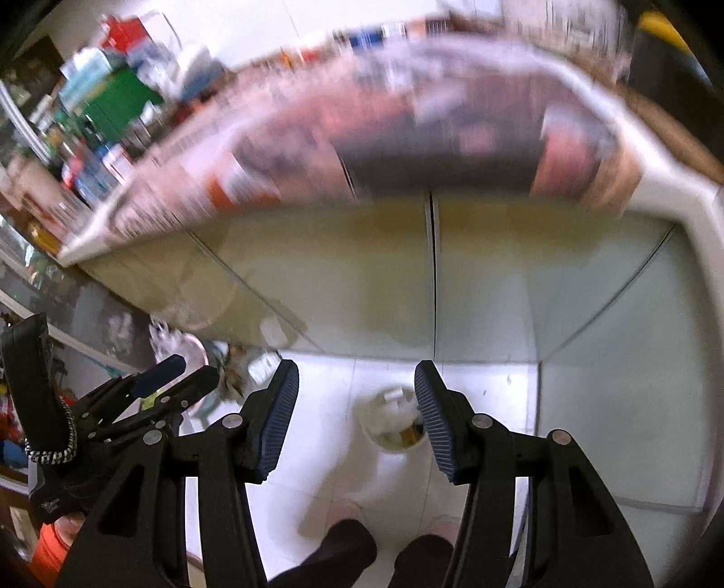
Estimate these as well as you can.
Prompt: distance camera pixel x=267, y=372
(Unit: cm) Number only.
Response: 89.5

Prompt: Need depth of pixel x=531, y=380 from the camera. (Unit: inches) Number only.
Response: 28.0

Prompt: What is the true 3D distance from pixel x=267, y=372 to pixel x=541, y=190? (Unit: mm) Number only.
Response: 914

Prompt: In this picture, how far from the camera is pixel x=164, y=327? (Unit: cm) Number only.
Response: 90.5

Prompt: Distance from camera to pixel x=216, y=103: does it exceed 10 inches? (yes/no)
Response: Yes.

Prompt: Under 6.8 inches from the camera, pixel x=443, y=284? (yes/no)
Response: No.

